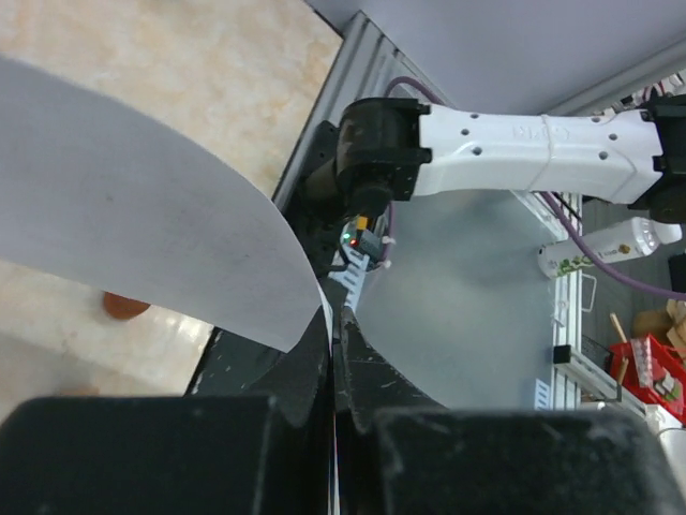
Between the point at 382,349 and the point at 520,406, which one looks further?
the point at 520,406

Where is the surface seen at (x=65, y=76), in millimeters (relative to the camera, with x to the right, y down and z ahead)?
(-224, -146, 367)

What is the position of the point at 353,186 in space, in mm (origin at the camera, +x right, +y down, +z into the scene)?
(8, -60, 391)

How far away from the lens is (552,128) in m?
0.376

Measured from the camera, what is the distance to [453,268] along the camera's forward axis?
62.5 centimetres

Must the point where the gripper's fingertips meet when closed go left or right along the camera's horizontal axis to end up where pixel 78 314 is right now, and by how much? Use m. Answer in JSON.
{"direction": "left", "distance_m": 0.189}

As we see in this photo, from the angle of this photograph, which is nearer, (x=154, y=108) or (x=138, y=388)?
(x=138, y=388)

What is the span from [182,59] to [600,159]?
38.3cm

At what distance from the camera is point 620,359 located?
239.5 centimetres

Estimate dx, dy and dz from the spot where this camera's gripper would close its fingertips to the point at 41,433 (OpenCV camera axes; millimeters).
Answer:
(-19, -7, -117)

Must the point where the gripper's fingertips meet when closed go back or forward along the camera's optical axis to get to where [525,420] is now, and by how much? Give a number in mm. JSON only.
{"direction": "back", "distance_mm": 116}

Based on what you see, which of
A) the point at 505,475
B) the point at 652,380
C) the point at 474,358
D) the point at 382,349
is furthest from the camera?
the point at 652,380

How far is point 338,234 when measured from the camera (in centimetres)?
49.0

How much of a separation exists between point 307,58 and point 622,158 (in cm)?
36.0

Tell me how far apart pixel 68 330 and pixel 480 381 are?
0.478 metres

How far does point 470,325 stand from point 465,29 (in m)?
0.398

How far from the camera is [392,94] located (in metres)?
0.639

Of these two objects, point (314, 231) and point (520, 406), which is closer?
point (314, 231)

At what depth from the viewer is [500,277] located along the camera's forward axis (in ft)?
2.266

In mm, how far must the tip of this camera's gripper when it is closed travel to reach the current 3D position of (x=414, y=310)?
417

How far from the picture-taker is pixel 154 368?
354 millimetres

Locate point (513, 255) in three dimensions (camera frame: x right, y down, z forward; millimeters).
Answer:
(267, -2, 728)

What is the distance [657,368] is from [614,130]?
270.2cm

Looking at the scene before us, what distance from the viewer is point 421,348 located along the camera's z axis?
547mm

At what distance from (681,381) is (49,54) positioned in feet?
10.817

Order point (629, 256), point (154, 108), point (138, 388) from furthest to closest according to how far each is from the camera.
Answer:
point (629, 256)
point (154, 108)
point (138, 388)

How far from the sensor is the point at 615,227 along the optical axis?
67.9 cm
